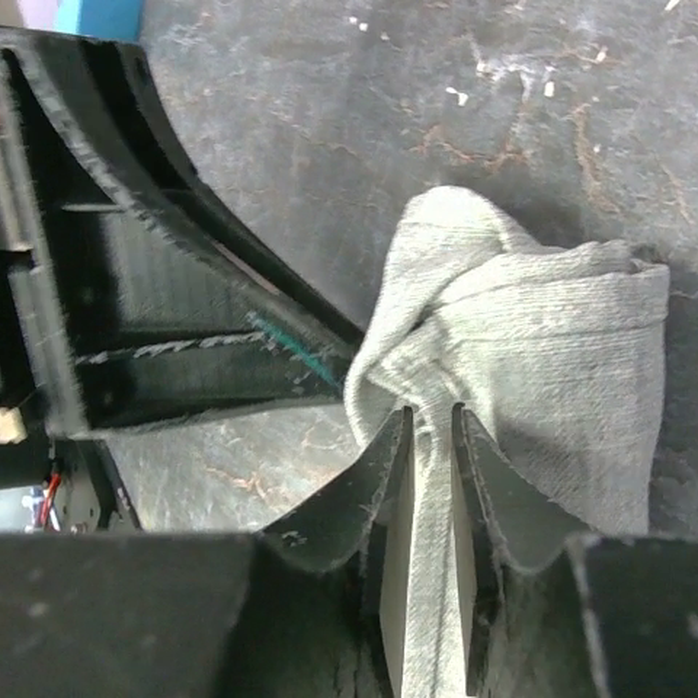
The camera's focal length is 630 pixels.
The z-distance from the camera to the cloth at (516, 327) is 13.7 cm.
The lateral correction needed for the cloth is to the right.
